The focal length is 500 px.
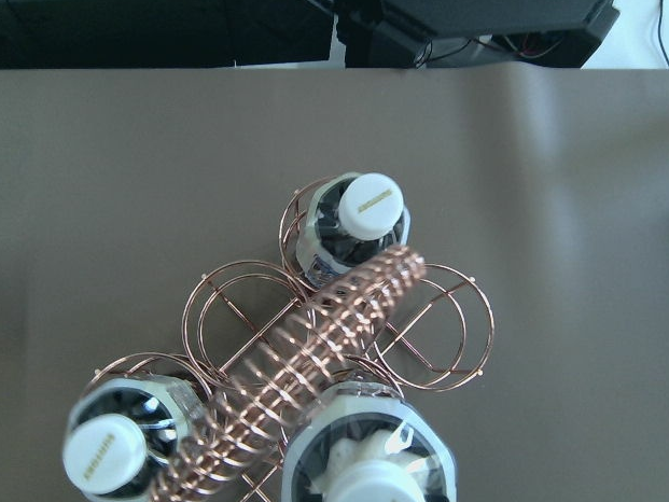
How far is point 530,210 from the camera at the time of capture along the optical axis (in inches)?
24.38

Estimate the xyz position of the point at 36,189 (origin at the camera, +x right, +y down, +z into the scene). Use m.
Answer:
(-0.332, -0.069, 0.560)

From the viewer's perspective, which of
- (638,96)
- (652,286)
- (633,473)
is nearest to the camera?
(633,473)

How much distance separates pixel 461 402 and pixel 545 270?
0.191 metres

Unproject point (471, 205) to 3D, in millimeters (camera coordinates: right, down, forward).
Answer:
(168, -56, 613)

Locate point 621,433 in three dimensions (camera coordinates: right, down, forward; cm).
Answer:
(31.2, 19.9, 54.0)

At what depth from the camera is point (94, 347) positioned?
51.2 centimetres

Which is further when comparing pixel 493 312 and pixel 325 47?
pixel 325 47

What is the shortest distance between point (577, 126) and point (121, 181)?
1.912 ft

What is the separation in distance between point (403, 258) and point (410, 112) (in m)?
0.335

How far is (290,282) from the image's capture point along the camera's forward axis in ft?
1.799

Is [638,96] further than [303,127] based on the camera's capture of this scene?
Yes

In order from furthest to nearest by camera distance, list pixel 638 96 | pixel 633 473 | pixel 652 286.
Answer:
pixel 638 96
pixel 652 286
pixel 633 473

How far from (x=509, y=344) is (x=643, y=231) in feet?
0.796

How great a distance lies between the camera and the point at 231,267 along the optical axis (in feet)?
1.820

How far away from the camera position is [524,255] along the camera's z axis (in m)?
0.599

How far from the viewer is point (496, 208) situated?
61.5 cm

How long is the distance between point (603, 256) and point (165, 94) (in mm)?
572

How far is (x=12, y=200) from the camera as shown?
0.553 metres

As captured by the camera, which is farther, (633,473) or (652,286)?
(652,286)

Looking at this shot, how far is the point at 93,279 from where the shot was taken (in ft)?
1.754

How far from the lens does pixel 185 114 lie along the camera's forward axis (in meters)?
0.611

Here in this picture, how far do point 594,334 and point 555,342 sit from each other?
0.050 m
